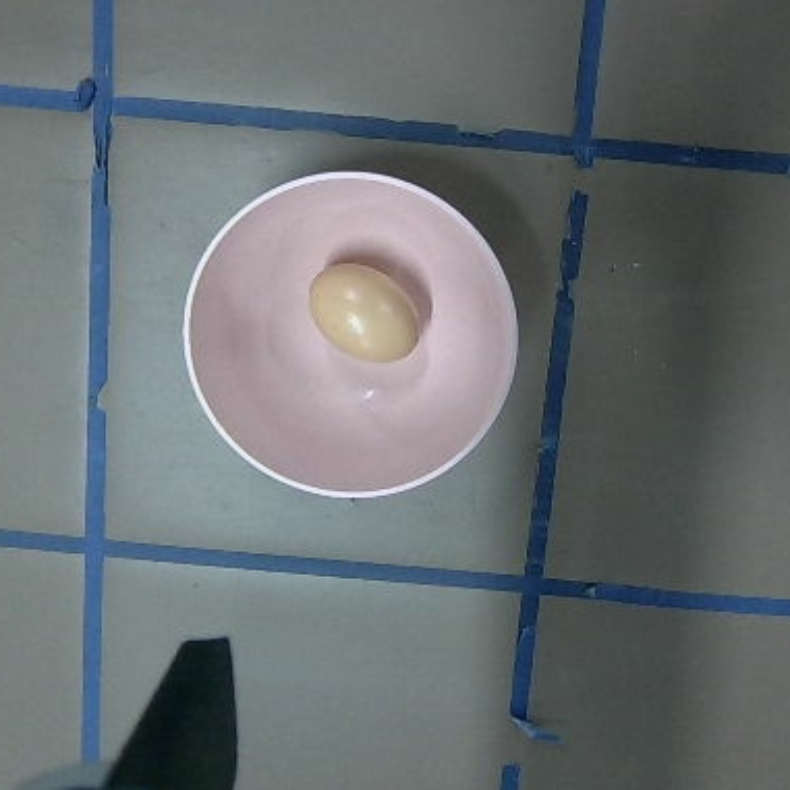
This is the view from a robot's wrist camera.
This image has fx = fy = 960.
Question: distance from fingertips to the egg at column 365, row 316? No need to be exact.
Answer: My estimate: 12in.

